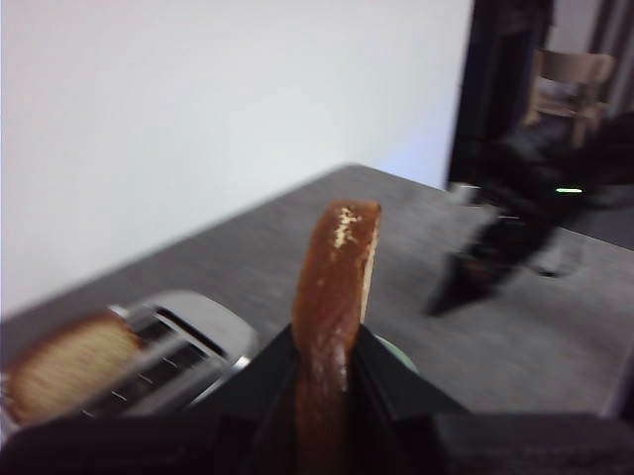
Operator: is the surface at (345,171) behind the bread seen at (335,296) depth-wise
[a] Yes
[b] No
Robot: a
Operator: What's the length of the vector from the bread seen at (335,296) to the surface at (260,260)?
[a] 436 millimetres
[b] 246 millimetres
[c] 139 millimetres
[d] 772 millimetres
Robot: d
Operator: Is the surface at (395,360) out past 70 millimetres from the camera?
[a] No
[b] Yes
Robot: b
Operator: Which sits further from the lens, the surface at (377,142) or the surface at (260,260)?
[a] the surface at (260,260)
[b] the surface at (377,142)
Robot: b
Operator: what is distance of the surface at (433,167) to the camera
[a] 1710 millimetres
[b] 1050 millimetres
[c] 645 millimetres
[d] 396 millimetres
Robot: a
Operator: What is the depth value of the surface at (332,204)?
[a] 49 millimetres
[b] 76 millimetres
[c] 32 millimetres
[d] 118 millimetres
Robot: d
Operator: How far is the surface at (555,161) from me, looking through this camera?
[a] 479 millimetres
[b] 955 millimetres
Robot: a
